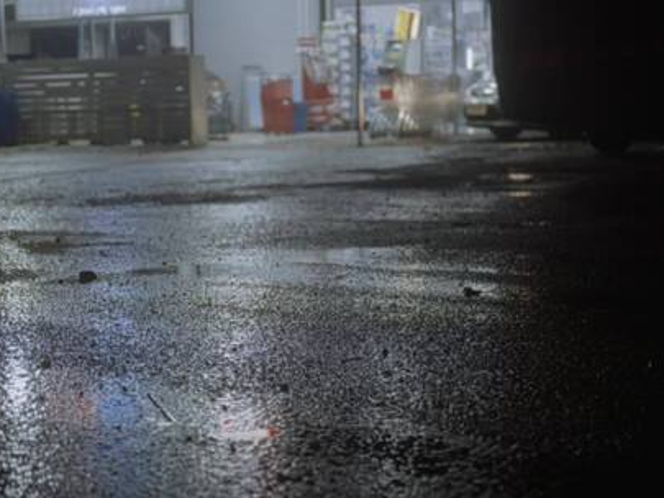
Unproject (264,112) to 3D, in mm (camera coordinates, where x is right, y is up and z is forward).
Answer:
(-1593, 3244, 26794)

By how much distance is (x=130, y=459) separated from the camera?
257 cm

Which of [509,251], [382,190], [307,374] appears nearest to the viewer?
[307,374]

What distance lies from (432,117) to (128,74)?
611 centimetres

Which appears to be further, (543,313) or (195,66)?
(195,66)

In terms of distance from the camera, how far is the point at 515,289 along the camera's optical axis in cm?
486

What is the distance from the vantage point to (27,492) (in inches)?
93.0

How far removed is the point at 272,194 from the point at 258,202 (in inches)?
28.5

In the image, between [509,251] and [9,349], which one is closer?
[9,349]

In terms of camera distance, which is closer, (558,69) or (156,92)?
(558,69)

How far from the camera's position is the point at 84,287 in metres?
4.96

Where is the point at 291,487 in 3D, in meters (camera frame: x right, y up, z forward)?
(-0.09, -0.50, 2.39)

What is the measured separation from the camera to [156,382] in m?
3.28

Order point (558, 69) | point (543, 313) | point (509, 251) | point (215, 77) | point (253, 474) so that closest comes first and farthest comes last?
point (253, 474) < point (543, 313) < point (509, 251) < point (558, 69) < point (215, 77)

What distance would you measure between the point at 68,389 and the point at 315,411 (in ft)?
2.47

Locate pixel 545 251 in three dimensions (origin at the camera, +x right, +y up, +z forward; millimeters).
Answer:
(1122, -13, 5999)

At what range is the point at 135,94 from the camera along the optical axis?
2083 centimetres

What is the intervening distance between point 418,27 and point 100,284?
25131 millimetres

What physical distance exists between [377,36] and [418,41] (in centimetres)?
120

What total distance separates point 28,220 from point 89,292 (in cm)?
314

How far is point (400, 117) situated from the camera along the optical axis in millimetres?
22532

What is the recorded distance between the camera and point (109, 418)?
2.91 m

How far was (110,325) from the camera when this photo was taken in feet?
13.5
